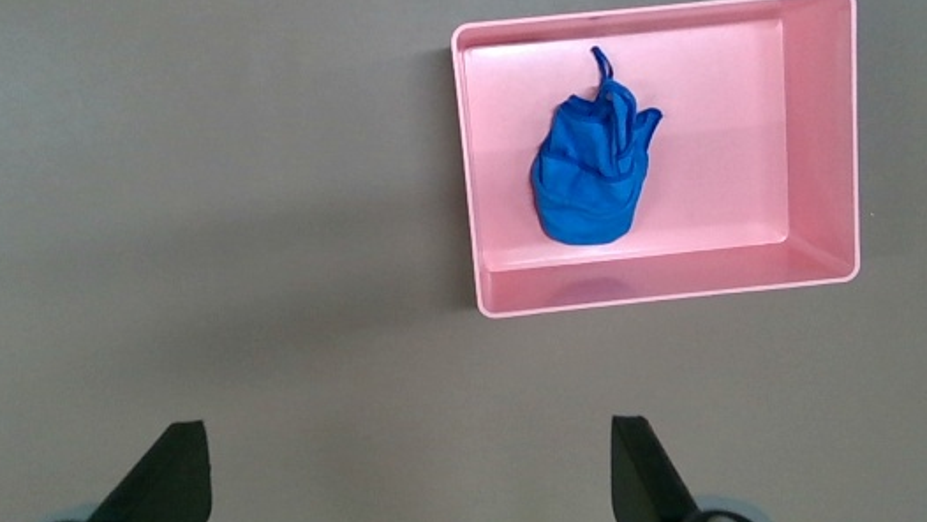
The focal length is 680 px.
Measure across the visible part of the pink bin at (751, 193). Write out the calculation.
True span ~ 33.1 cm
Edges: (466, 172), (856, 134)
Apparent span = sqrt((856 - 466)**2 + (172 - 134)**2) = 392 px
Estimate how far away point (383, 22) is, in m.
0.62
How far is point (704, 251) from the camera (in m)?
0.66
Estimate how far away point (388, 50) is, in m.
0.63
